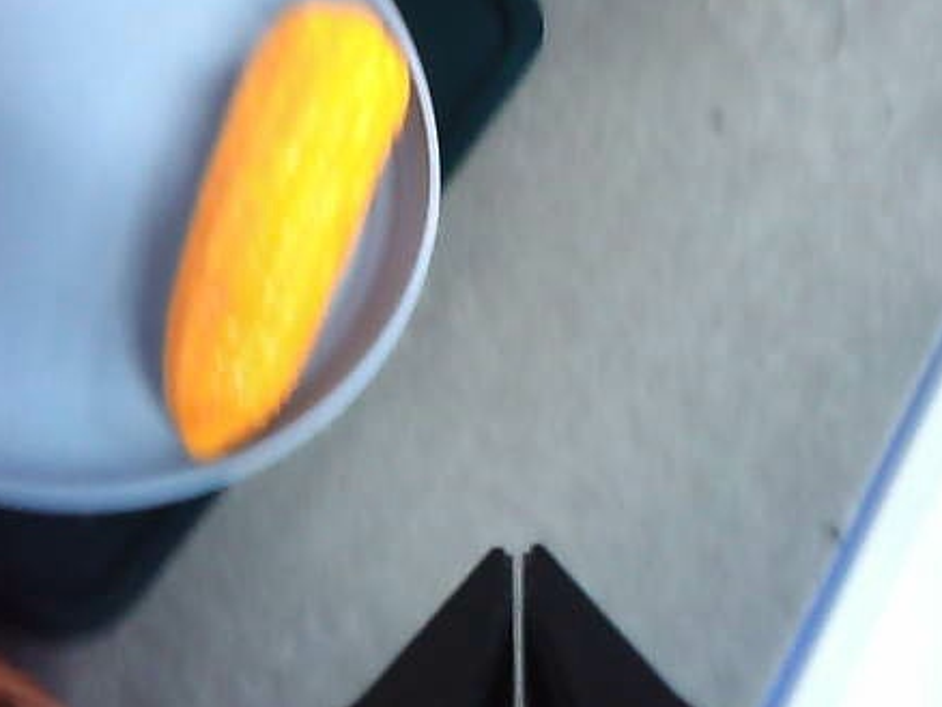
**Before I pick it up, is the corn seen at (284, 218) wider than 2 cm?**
Yep

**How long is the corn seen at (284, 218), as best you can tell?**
Around 14.5 cm

